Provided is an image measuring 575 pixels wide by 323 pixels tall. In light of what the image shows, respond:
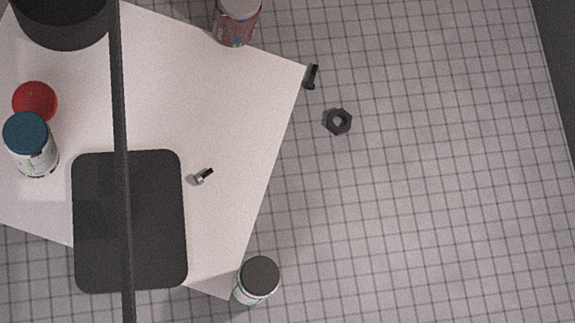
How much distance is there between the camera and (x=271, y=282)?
45.41 inches

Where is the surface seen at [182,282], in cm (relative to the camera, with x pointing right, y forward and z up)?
(-15.9, 124.3, -18.4)

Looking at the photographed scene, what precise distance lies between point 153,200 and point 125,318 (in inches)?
21.14

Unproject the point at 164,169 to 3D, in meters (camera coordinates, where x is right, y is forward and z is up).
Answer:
(-0.194, 1.285, -0.012)

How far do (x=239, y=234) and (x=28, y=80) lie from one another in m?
0.418

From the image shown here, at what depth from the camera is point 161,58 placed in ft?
4.414

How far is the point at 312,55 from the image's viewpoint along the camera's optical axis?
1393mm

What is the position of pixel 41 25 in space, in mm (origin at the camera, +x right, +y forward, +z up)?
(-372, 1228, 207)

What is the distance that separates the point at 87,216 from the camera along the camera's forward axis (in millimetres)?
1245

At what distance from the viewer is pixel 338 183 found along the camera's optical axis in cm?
133.7

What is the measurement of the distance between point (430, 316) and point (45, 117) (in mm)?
676

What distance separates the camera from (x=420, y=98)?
1403 mm

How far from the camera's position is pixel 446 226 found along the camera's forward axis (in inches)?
53.02

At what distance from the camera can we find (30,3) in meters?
1.331

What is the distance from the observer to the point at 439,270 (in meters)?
1.324
